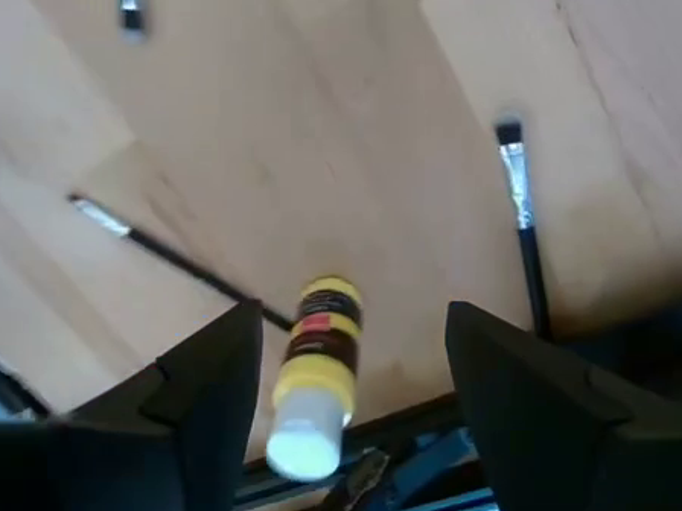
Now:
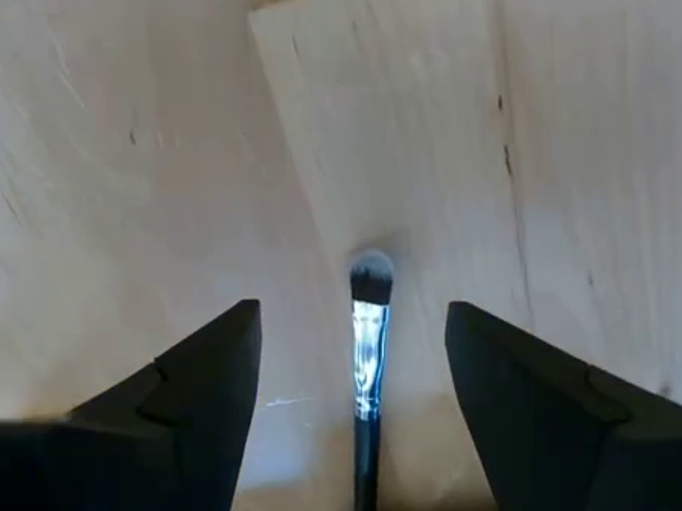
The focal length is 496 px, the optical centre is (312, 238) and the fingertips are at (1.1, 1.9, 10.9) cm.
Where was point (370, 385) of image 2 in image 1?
[523, 202]
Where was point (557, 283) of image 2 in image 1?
[625, 102]
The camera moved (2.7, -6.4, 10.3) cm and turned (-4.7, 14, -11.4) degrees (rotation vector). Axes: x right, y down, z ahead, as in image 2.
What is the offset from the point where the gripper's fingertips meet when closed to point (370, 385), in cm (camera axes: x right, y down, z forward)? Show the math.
Match in image 1: (523, 202)
Lens distortion: small
Corrected for the turn = (523, 202) rotated by (4.7, -14, 11.4) degrees = (399, 193)
Parallax in y = 193 - 385 = -192 px
Pixels from centre = 193 - 238 = -45 px
Depth = (focal length * move down - pixels from centre * move ahead) / parallax = (496 * (-6.4) - (-45) * 10.3) / (-192) = (-3174.4 - (-463.5)) / (-192) = -2710.9 / (-192) = 14.1 cm
Right of the camera = (x - centre x) * depth / focal length = (370 - 312) * 14.1 / 496 = 1.6 cm
Down from the camera = (y - centre y) * depth / focal length = (385 - 238) * 14.1 / 496 = 4.2 cm
From the fingertips = (right, down, depth) - fingertips = (1.6, 4.2, 14.1) - (1.1, 1.9, 10.9) = (0.5, 2.3, 3.2) cm
Between the fingers? no
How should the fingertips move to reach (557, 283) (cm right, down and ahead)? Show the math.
Match in image 1: (625, 102)
Lens distortion: small
Corrected for the turn = (625, 102) rotated by (4.7, -14, 11.4) degrees = (502, 124)
Parallax in y = 124 - 283 = -159 px
Pixels from centre = 124 - 238 = -114 px
Depth = (focal length * move down - pixels from centre * move ahead) / parallax = (496 * (-6.4) - (-114) * 10.3) / (-159) = (-3174.4 - (-1174.2)) / (-159) = -2000.2 / (-159) = 12.6 cm
Right of the camera = (x - centre x) * depth / focal length = (557 - 312) * 12.6 / 496 = 6.2 cm
Down from the camera = (y - centre y) * depth / focal length = (283 - 238) * 12.6 / 496 = 1.1 cm
From the fingertips = (right, down, depth) - fingertips = (6.2, 1.1, 12.6) - (1.1, 1.9, 10.9) = (5.1, -0.8, 1.7) cm
Between the fingers? no
